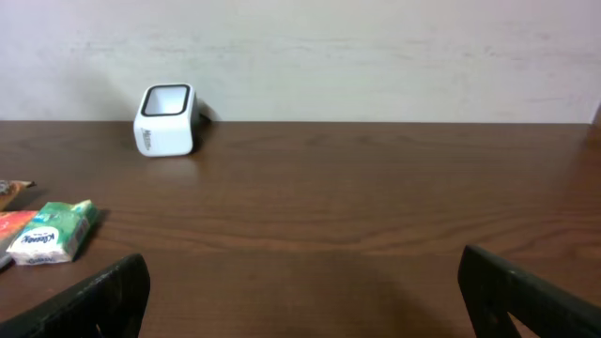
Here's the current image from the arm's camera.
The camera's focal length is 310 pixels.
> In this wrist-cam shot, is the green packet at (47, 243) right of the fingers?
No
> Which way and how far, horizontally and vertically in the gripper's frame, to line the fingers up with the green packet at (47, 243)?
24.8 cm to the left / 12.0 cm down
